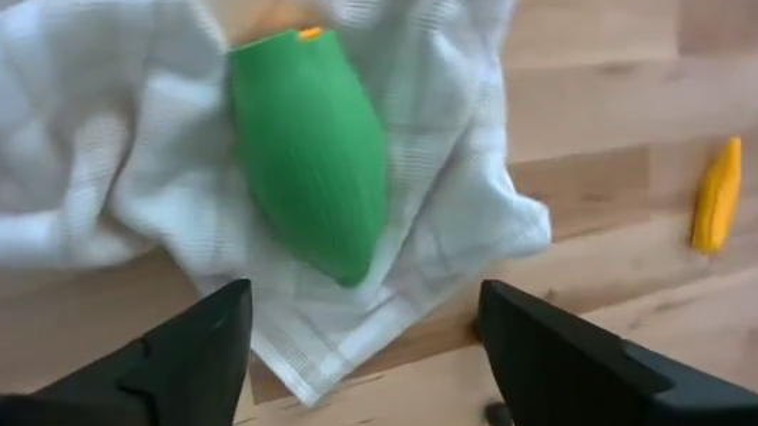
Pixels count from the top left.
- is the gripper more than 2.2 centimetres off target relative to the green toy located at (312,141)? Return a boolean.
= True
- which way does the green toy located at (312,141) need to move to get to the white checked cloth located at (81,174)? left or right?
= left
